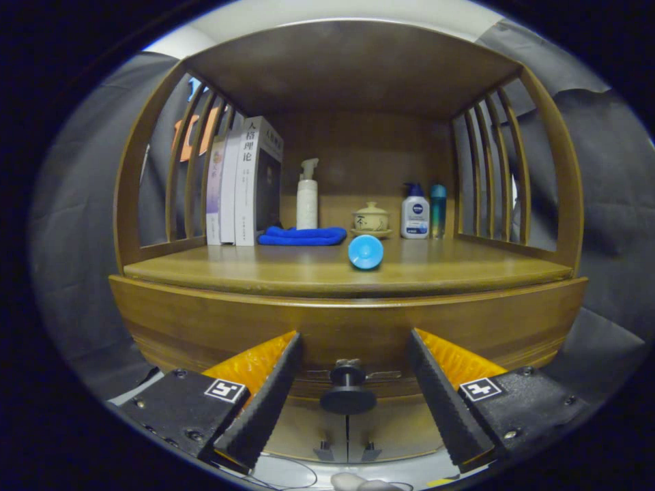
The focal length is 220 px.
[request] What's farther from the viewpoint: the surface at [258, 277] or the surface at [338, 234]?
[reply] surface at [338, 234]
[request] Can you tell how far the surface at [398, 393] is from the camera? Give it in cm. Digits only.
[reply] 13.9
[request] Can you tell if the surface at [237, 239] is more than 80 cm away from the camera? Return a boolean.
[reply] false
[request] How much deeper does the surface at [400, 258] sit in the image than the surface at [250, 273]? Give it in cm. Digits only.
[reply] 5.9
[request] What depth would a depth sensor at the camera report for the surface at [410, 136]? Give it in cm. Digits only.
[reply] 44.2
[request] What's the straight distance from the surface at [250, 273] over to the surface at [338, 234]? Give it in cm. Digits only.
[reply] 22.1
